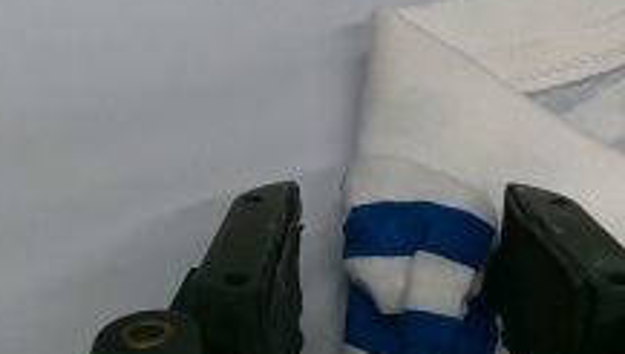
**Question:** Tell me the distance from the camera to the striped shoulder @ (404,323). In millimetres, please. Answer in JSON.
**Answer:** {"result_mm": 91}

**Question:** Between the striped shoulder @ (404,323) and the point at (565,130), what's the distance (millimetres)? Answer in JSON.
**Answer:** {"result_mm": 52}

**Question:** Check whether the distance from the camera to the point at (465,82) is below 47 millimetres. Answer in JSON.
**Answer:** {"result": false}

